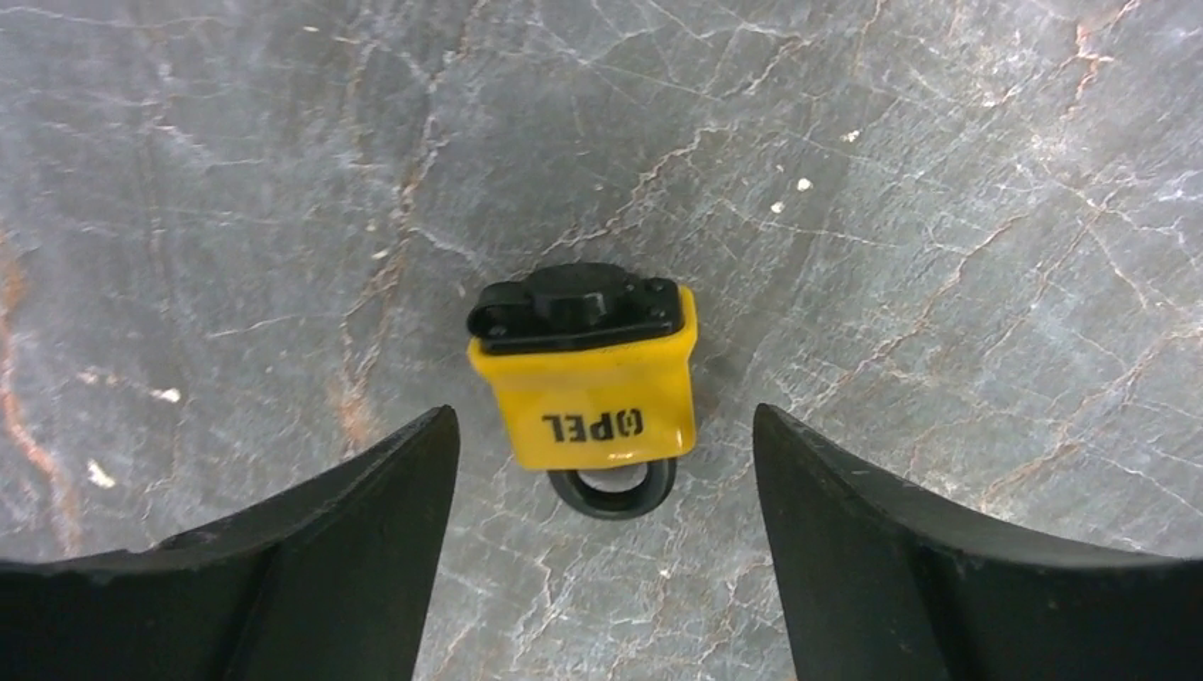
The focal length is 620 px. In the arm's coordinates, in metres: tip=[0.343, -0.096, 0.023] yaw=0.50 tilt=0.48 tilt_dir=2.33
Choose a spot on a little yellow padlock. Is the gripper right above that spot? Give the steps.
Little yellow padlock: at (582, 329)
Where the gripper would land: (603, 418)
Gap right in the image: about -0.002 m
Gap up in the image: about 0.030 m
Image right, in the arm's axes = (cos(yaw), sin(yaw)) = (cos(0.50), sin(0.50)) = (0.878, 0.479)
Image up, in the arm's axes = (-sin(yaw), cos(yaw)) = (-0.479, 0.878)
Move = gap right * image right + gap up * image up = -0.002 * (0.878, 0.479) + 0.030 * (-0.479, 0.878) = (-0.016, 0.025) m
New position = tip + move = (0.343, -0.096) + (-0.016, 0.025) = (0.327, -0.071) m
Distance to move = sqrt((-0.016)^2 + 0.025^2) = 0.030 m
Lined up (within 0.02 m)? 0.030 >= 0.02, so no
